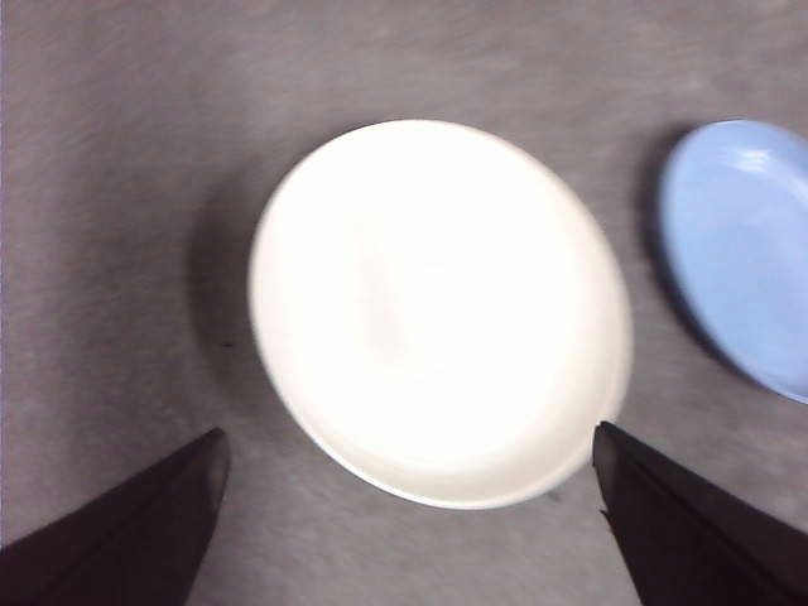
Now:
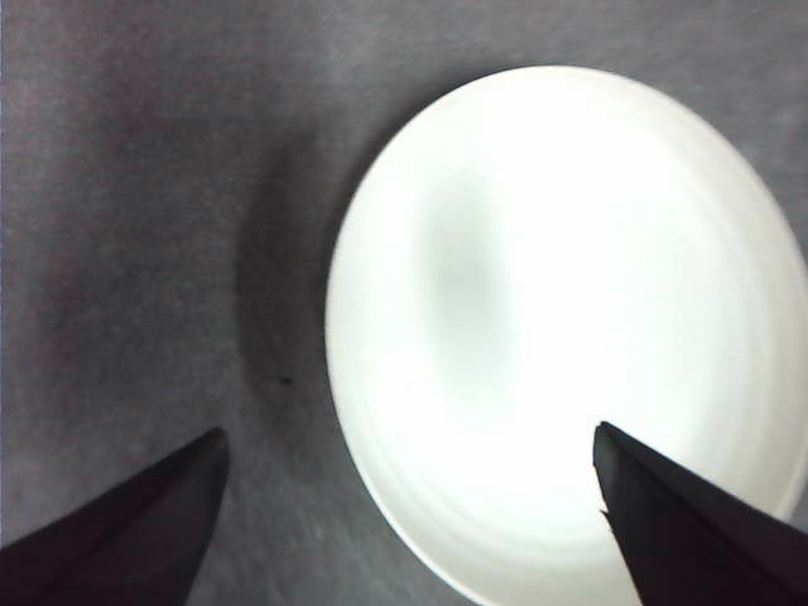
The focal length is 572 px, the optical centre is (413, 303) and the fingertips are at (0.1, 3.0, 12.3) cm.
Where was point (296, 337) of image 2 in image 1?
[233, 313]
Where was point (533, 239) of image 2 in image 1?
[409, 241]
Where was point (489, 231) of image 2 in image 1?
[375, 237]
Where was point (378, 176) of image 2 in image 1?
[285, 198]
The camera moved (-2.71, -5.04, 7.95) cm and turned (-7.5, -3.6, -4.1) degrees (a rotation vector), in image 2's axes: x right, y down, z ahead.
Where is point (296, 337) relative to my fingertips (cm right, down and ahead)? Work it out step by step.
In image 1: (233, 313)
Lens distortion: small
Without the rotation = (233, 313) rotated by (7.5, 3.6, 4.1) degrees = (273, 227)
Disparity in y = 227 - 337 = -110 px
Pixels from centre = 227 - 303 = -76 px
Depth = (focal length * move down - pixels from centre * move ahead) / disparity = (572 * (-5.04) - (-76) * 7.95) / (-110) = (-2882.88 - (-604.2)) / (-110) = -2278.68 / (-110) = 20.7 cm
Right of the camera = (x - centre x) * depth / focal length = (296 - 413) * 20.7 / 572 = -4.2 cm
Down from the camera = (y - centre y) * depth / focal length = (337 - 303) * 20.7 / 572 = 1.2 cm
From the fingertips = (right, down, depth) - fingertips = (-4.2, 1.2, 20.7) - (0.1, 3.0, 12.3) = (-4.3, -1.8, 8.4) cm
Would closing now pinch that exact spot? no
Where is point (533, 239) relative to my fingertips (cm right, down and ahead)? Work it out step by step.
In image 1: (409, 241)
Lens distortion: small
Without the rotation = (409, 241) rotated by (7.5, 3.6, 4.1) degrees = (453, 165)
Disparity in x = 453 - 533 = -80 px
Pixels from centre = 453 - 413 = 40 px
Depth = (focal length * move right - pixels from centre * move ahead) / disparity = (572 * (-2.71) - 40 * 7.95) / (-80) = (-1550.12 - 318) / (-80) = -1868.12 / (-80) = 23.4 cm
Right of the camera = (x - centre x) * depth / focal length = (533 - 413) * 23.4 / 572 = 4.9 cm
Down from the camera = (y - centre y) * depth / focal length = (239 - 303) * 23.4 / 572 = -2.6 cm
From the fingertips = (right, down, depth) - fingertips = (4.9, -2.6, 23.4) - (0.1, 3.0, 12.3) = (4.8, -5.6, 11.1) cm
Would closing now pinch that exact spot? no
